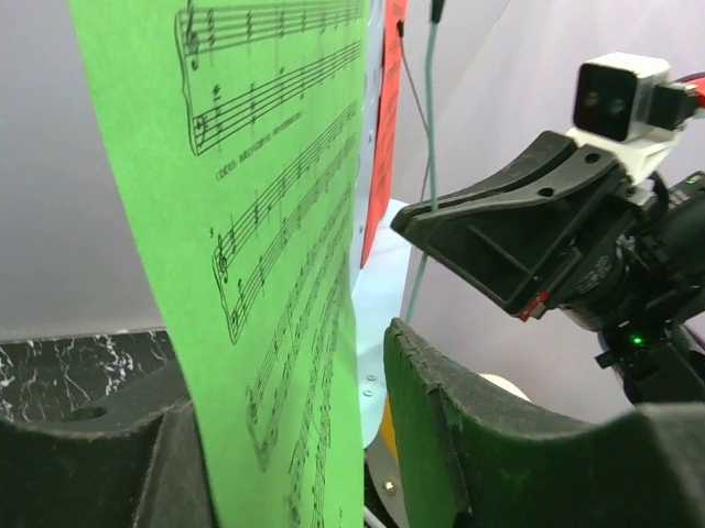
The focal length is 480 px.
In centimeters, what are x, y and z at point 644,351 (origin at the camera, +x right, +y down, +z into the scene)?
(19.3, 5.8, 32.4)

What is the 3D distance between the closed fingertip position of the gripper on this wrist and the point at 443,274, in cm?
85.5

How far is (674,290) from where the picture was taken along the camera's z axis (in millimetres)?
314

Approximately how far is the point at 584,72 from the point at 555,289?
5.23 inches

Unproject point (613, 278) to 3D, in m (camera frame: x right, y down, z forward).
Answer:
(0.158, 0.009, 0.297)

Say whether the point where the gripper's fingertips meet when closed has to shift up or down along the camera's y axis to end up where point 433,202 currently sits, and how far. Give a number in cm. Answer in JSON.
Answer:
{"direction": "up", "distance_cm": 5.0}

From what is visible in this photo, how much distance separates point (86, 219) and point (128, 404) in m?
0.71

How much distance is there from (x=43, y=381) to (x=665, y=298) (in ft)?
2.48

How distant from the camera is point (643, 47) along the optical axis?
72.8 centimetres

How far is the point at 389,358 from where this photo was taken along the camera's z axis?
0.435 ft

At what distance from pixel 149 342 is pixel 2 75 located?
471mm

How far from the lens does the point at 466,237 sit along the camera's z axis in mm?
251

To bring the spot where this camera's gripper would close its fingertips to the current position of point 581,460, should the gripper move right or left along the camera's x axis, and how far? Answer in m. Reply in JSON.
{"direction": "right", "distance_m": 0.031}

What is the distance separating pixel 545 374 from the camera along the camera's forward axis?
2.739 ft

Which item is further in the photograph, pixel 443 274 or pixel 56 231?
pixel 443 274

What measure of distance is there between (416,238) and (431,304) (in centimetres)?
77.2

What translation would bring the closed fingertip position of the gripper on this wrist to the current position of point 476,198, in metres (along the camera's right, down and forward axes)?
(0.076, -0.054, 0.107)

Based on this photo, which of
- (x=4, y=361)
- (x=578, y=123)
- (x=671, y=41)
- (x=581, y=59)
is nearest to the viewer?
(x=578, y=123)

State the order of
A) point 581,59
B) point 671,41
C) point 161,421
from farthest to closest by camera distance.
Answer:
point 581,59 > point 671,41 > point 161,421

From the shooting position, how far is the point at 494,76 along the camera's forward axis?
901mm

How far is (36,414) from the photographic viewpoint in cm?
62.1

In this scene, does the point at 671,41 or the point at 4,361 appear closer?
the point at 4,361

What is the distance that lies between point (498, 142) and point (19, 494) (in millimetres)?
937

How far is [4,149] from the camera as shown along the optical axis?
0.56m

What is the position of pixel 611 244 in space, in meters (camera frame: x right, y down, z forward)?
(0.141, -0.010, 0.267)

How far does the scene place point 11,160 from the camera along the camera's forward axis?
573mm
